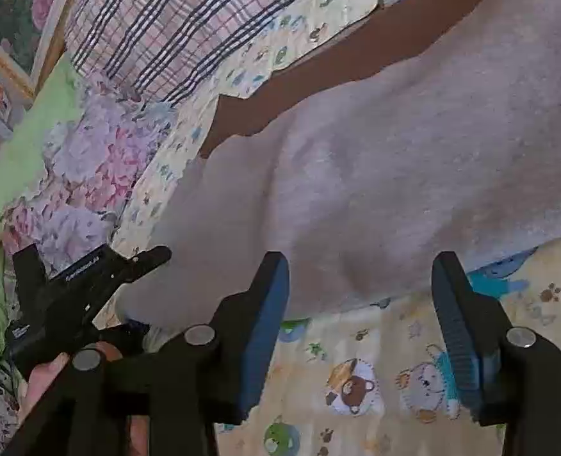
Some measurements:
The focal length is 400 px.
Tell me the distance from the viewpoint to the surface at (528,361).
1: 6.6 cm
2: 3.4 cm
1
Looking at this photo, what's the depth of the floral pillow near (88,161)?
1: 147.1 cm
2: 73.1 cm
2
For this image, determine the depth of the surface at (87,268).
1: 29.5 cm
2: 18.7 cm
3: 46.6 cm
1
